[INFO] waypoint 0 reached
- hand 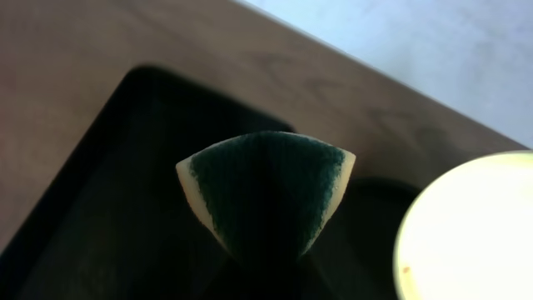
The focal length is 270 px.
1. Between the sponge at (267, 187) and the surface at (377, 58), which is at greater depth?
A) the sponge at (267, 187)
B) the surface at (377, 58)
B)
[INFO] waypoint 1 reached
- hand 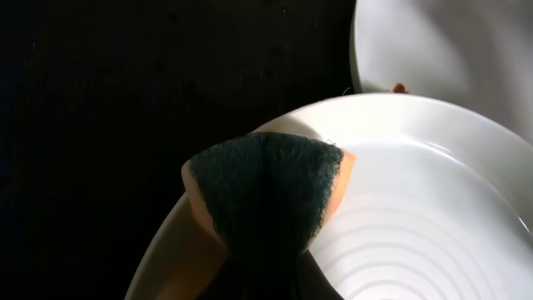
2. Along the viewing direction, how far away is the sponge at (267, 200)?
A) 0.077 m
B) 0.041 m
A)
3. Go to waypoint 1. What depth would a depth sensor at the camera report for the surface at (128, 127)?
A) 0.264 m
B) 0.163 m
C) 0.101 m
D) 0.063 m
C)
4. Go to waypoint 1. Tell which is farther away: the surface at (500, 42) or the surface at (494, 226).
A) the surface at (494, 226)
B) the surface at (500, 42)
B)
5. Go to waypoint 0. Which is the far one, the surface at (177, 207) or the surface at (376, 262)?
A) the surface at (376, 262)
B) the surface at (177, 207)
A)
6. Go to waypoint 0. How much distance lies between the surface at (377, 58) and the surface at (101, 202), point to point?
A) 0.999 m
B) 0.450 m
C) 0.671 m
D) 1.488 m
B)
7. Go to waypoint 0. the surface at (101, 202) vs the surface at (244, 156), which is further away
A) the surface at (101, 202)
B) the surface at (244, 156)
A)
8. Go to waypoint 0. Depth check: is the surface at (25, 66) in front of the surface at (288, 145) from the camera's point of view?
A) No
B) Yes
A)
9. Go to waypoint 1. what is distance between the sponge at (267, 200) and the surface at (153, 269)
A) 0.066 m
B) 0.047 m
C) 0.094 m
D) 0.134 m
B)
